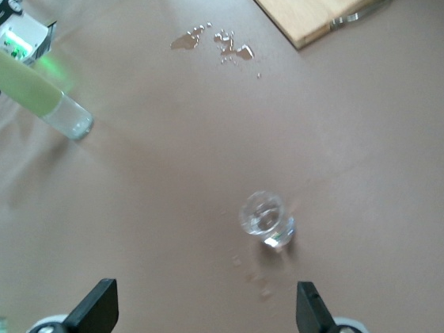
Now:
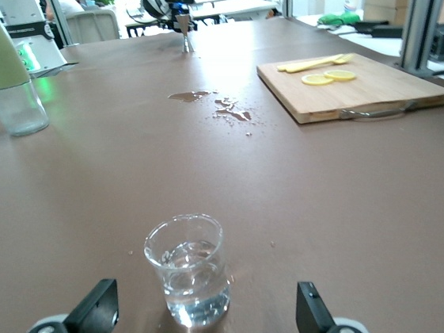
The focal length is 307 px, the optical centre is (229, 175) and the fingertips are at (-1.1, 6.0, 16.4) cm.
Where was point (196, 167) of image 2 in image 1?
[233, 127]
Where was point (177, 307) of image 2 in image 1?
[268, 241]
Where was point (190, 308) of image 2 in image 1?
[275, 240]
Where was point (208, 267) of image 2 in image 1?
[275, 212]
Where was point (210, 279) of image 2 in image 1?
[279, 219]
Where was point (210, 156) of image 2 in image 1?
[238, 112]
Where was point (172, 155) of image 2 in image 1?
[209, 120]
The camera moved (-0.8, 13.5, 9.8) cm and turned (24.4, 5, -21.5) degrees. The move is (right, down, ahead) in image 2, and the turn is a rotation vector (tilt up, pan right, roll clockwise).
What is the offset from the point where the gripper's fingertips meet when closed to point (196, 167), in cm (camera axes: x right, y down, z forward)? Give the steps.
Same point in image 1: (233, 127)
Lens distortion: small
Corrected for the turn = (233, 127) rotated by (-24.4, -5, 21.5) degrees = (199, 257)
Parallax in y = 257 - 167 = 90 px
Pixels from centre = 257 - 175 = 82 px
Depth = (focal length · move down - pixels from centre · move ahead) / parallax = (307 · 13.5 - 82 · 9.8) / 90 = (4144.5 - 803.6) / 90 = 3340.9 / 90 = 37.1 cm
Right of the camera = (x - centre x) · depth / focal length = (196 - 229) · 37.1 / 307 = -4.0 cm
Down from the camera = (y - centre y) · depth / focal length = (167 - 175) · 37.1 / 307 = -1.0 cm
Offset = (right, down, depth) - fingertips = (-4.0, -1.0, 37.1) - (-1.1, 6.0, 16.4) = (-2.9, -7.0, 20.7) cm
Between the fingers? no
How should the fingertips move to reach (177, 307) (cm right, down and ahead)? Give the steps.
Same point in image 1: (268, 241)
Lens distortion: small
Corrected for the turn = (268, 241) rotated by (-24.4, -5, 21.5) degrees = (186, 406)
Parallax in y = 406 - 307 = 99 px
Pixels from centre = 406 - 175 = 231 px
Depth = (focal length · move down - pixels from centre · move ahead) / parallax = (307 · 13.5 - 231 · 9.8) / 99 = (4144.5 - 2263.8) / 99 = 1880.7 / 99 = 19.0 cm
Right of the camera = (x - centre x) · depth / focal length = (177 - 229) · 19.0 / 307 = -3.2 cm
Down from the camera = (y - centre y) · depth / focal length = (307 - 175) · 19.0 / 307 = 8.2 cm
Offset = (right, down, depth) - fingertips = (-3.2, 8.2, 19.0) - (-1.1, 6.0, 16.4) = (-2.1, 2.2, 2.6) cm
Between the fingers? no
